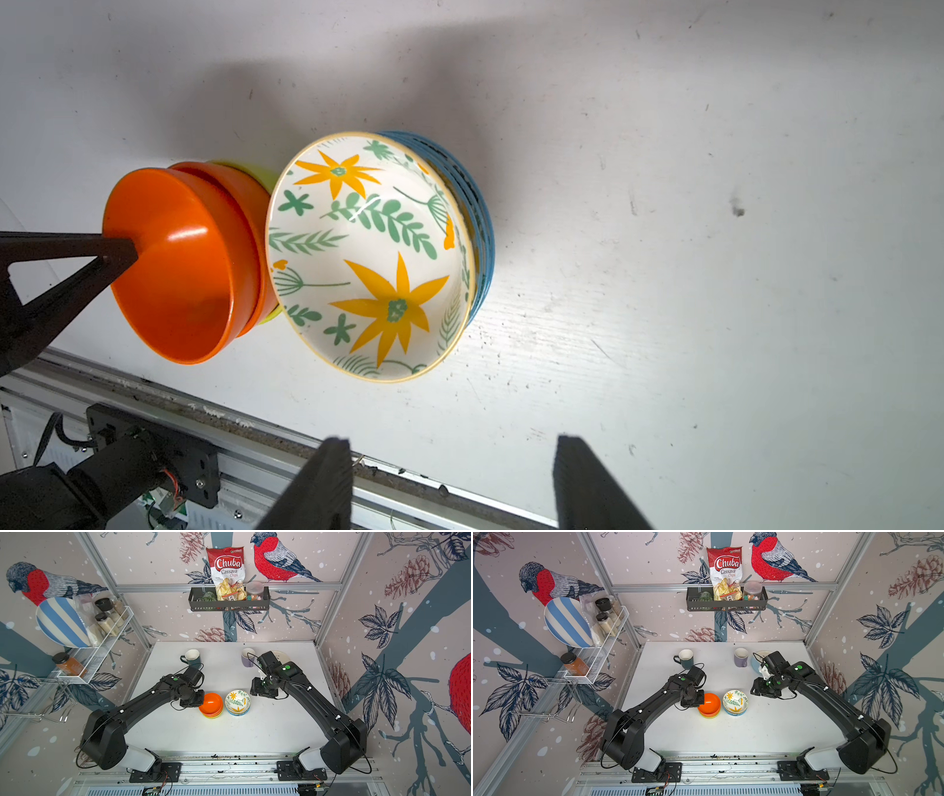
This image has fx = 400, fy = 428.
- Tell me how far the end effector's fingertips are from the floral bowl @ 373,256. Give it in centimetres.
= 16.7
